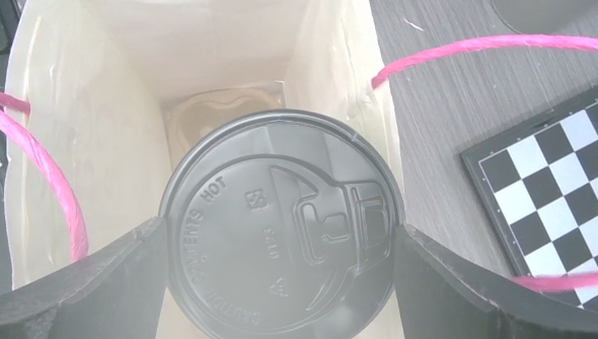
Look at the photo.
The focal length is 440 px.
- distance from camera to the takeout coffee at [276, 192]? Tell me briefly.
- Around 5.7 inches.
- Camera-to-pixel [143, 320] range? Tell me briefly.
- That's 4.6 inches.
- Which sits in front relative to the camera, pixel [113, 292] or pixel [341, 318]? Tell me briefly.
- It looks like pixel [113, 292] is nearer.
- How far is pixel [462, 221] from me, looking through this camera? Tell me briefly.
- The depth is 18.3 inches.
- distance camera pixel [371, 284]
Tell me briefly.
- Roughly 5.7 inches from the viewpoint.
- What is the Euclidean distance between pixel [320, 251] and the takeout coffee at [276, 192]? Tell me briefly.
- Straight line: 1.0 inches.
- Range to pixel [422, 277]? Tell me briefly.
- Looks like 4.4 inches.
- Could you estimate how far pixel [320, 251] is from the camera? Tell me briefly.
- Somewhere near 5.7 inches.
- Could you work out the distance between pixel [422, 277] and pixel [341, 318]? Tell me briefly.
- About 1.7 inches, straight-line.
